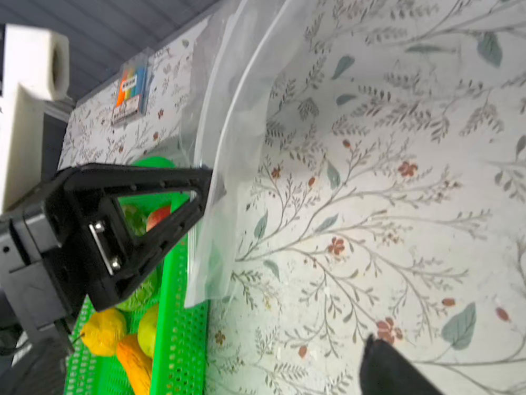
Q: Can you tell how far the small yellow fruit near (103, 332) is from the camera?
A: 46.0 centimeters
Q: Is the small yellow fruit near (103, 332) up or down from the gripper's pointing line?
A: down
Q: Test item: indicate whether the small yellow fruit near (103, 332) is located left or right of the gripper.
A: left
